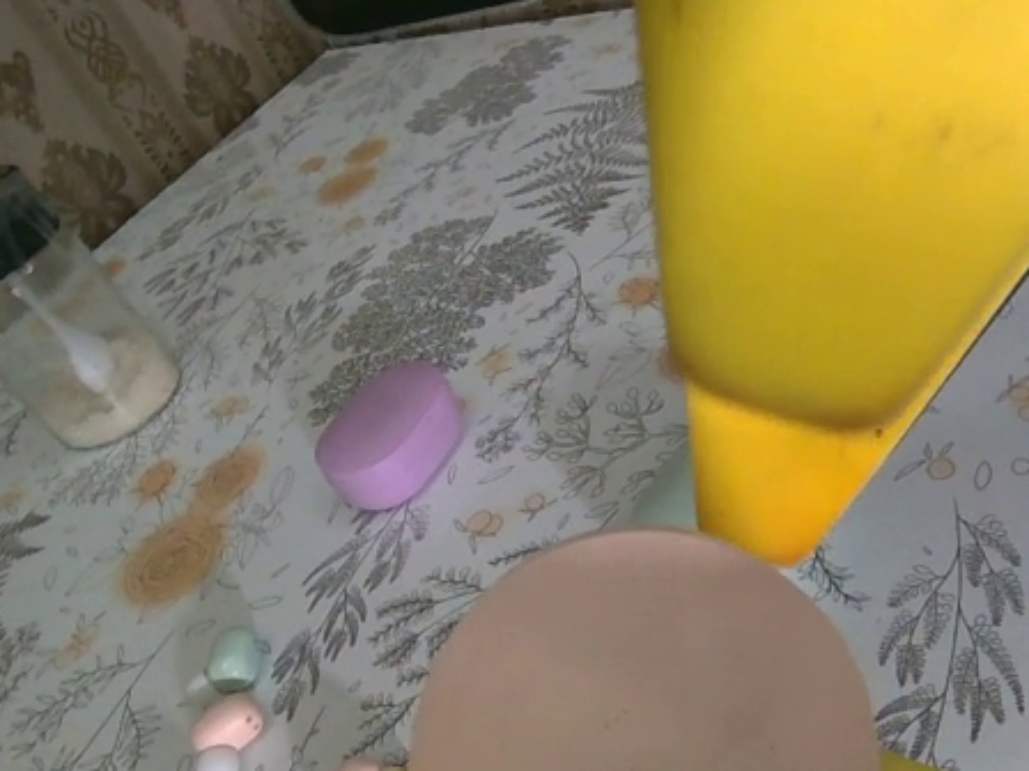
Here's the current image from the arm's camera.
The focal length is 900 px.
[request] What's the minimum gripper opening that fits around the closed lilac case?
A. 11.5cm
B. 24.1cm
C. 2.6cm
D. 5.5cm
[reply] D
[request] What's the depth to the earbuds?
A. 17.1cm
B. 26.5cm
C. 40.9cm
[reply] B
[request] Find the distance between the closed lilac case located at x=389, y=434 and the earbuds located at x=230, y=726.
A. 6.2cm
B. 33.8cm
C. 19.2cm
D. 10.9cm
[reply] D
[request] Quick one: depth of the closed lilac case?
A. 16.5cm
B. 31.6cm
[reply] B
